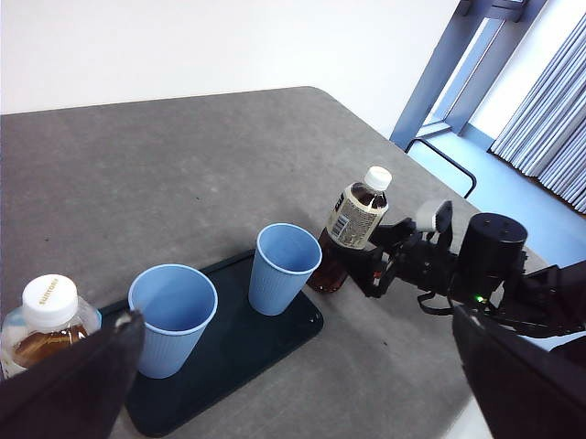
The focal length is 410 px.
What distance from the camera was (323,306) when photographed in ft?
2.011

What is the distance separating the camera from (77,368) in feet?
0.297

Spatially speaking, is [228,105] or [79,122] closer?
[79,122]

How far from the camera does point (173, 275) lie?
43.9 cm

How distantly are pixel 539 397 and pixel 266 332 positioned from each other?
19.11 inches

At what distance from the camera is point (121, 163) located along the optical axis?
2.280 feet

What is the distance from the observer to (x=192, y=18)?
2.641 ft

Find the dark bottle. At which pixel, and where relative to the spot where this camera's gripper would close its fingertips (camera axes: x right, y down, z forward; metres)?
(352, 224), offset (0.068, -0.024, 0.418)

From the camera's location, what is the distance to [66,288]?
0.892 feet

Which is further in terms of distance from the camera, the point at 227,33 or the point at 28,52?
the point at 227,33

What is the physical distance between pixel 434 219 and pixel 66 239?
470mm

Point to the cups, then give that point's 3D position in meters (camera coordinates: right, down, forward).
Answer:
[172,306], at (-0.140, 0.095, 0.457)

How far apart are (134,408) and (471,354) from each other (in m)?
0.412

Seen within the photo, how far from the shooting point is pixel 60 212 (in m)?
0.579

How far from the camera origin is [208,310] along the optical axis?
426mm

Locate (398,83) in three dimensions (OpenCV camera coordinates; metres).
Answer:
(0.400, -0.553, 1.689)

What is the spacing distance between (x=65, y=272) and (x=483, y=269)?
0.495 meters

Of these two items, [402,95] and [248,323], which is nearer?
[248,323]

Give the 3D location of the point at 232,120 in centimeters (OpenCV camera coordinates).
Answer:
(-14.9, -22.0, 91.5)
